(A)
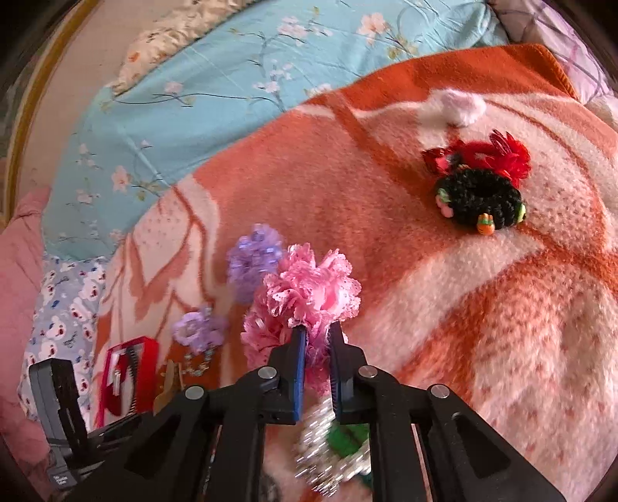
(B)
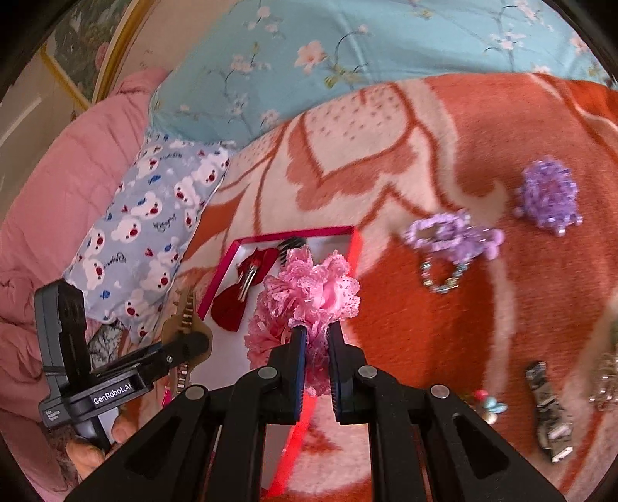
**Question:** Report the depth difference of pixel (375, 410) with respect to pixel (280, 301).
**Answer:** roughly -6.1cm

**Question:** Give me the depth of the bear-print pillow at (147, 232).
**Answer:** roughly 41.6cm

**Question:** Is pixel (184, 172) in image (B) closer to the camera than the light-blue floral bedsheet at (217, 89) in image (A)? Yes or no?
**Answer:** no

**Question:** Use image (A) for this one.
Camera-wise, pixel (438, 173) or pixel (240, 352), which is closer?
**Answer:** pixel (438, 173)

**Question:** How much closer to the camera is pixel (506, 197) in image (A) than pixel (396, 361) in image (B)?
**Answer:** 6.8cm

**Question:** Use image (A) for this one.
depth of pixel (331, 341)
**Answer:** roughly 10.6cm

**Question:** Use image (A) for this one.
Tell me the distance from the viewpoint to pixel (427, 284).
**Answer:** roughly 14.5cm

